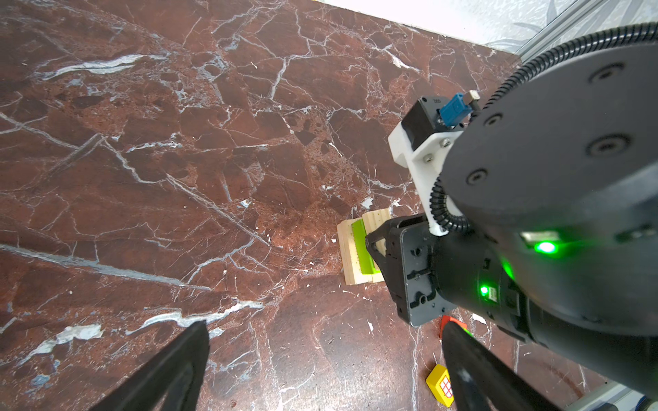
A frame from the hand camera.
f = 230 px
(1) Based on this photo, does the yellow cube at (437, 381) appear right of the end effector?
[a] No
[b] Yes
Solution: b
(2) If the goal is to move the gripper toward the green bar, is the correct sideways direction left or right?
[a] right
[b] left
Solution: a
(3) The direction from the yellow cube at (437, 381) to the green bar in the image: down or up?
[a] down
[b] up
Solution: b
